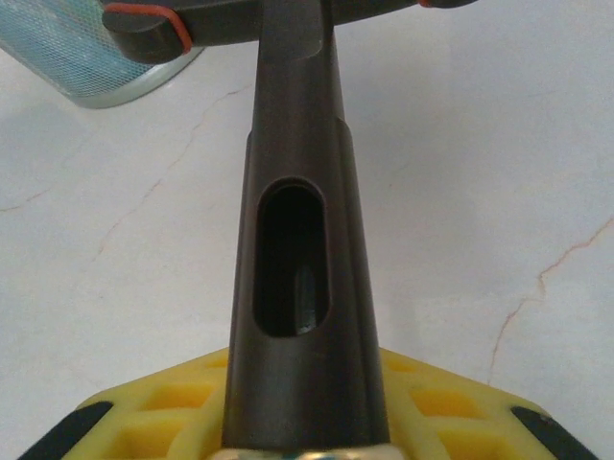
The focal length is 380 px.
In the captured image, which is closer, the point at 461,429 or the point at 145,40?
the point at 461,429

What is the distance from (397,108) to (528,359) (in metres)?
0.165

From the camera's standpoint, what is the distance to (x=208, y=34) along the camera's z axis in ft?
0.376

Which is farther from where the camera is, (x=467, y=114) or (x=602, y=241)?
(x=467, y=114)

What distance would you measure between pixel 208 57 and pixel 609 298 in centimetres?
34.0

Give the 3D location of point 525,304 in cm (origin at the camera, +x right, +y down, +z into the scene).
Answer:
(10.3, 3.5, 17.5)

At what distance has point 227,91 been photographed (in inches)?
12.32

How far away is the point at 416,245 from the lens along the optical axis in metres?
0.204

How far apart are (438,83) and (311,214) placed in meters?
0.221

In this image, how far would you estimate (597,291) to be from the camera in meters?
0.168

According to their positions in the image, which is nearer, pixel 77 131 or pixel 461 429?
pixel 461 429

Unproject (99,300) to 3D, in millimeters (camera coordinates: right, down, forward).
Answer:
(-144, 49, 261)

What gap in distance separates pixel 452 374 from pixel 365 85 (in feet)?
0.758

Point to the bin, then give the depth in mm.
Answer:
[106, 57], 298 mm

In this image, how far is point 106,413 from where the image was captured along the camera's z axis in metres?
0.061

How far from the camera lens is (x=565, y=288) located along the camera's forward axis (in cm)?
17.3

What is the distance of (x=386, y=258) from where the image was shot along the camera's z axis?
0.680 ft

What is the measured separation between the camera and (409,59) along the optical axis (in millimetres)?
264
